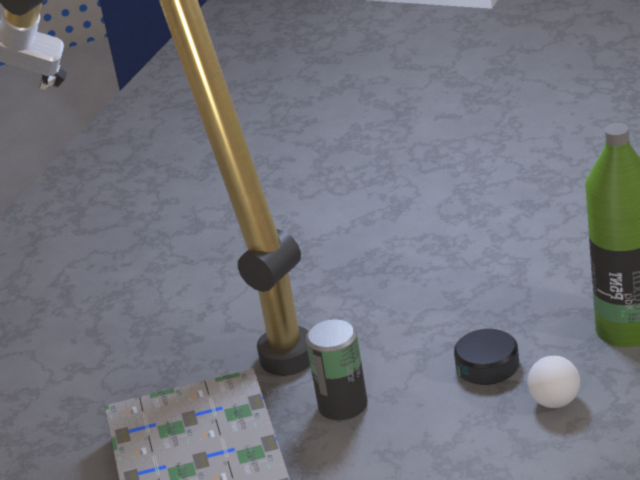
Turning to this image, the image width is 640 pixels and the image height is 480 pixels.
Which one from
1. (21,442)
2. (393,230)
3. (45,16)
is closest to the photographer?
(21,442)

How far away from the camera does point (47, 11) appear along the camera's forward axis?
15.872 feet

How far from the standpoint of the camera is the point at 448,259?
106.11 inches

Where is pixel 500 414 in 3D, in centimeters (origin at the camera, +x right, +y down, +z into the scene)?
(23.2, 22.4, 238.6)

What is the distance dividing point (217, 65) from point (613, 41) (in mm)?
1067

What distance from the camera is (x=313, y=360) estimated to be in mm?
2376

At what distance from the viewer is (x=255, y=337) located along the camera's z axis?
102.41 inches

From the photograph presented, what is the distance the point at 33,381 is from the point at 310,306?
403 millimetres

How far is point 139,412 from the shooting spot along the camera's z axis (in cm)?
240.1

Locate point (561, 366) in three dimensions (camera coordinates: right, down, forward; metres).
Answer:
(0.305, 0.160, 2.348)

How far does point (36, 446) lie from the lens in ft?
8.088

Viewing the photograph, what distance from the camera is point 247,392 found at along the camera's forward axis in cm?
240.4

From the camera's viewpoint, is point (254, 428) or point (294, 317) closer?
point (254, 428)

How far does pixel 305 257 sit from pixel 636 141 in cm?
56.3

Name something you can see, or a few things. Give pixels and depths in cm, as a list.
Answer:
- ball [553, 381]: 234.0 cm

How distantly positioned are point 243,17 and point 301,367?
3.644ft

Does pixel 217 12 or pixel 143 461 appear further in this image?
pixel 217 12

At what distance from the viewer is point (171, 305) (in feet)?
8.845
